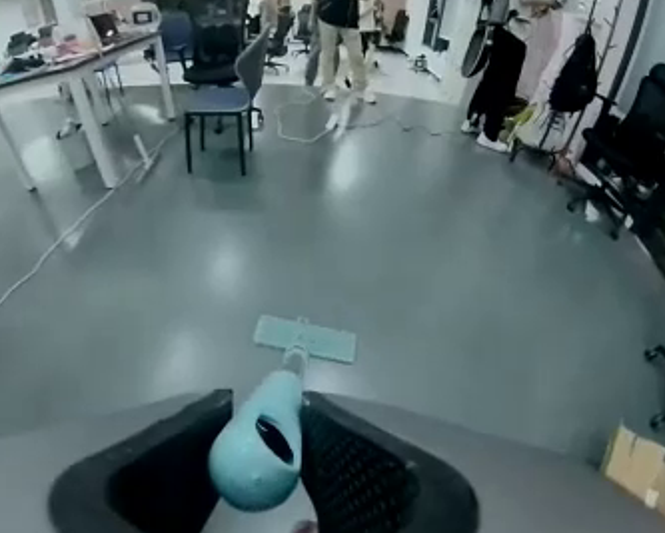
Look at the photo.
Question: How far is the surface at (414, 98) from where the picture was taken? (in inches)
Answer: 125 inches.

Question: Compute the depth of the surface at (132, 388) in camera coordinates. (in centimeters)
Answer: 82 centimeters.

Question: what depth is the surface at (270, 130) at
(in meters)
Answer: 2.12 meters.

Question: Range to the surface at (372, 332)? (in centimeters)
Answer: 112 centimeters.

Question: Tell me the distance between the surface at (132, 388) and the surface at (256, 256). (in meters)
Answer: 0.71 meters.

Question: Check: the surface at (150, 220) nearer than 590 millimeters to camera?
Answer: Nope.

